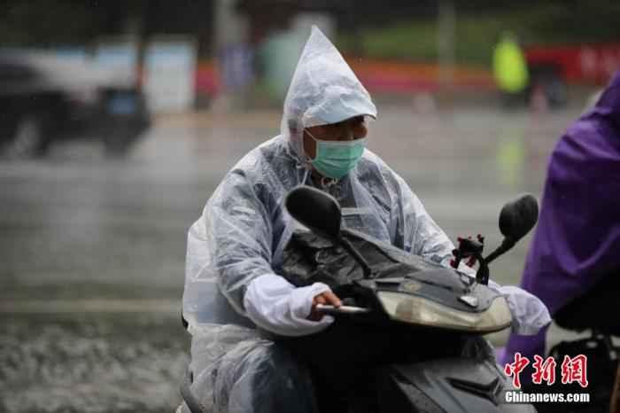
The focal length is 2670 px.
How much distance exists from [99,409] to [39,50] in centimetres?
3951

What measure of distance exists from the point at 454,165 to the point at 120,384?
79.7 feet

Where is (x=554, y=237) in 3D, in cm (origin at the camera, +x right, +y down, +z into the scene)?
(89, 11, 976)

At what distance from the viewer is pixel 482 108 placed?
227 feet

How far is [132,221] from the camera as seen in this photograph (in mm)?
24547

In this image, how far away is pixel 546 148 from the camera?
42.5 m

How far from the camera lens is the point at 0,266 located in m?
19.2

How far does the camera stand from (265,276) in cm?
655

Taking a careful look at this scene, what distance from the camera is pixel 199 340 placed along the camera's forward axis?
7.32m

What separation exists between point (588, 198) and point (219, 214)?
107 inches

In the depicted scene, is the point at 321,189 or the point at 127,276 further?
the point at 127,276

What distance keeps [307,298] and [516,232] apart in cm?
78

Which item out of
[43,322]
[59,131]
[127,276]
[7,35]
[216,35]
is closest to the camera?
[43,322]

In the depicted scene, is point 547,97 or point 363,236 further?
point 547,97

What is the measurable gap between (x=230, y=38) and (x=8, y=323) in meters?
52.2

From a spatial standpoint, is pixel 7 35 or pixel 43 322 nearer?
pixel 43 322

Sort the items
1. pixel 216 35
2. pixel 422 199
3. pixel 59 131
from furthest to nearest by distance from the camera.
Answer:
pixel 216 35, pixel 59 131, pixel 422 199

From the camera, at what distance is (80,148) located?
136ft

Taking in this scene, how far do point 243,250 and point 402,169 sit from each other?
90.5 feet

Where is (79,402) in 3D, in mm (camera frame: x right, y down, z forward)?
(-1035, 880, 11984)

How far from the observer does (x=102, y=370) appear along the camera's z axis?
13.2 m

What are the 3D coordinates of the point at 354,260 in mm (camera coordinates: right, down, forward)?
(109, 131, 6512)

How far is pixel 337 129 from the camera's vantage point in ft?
23.6
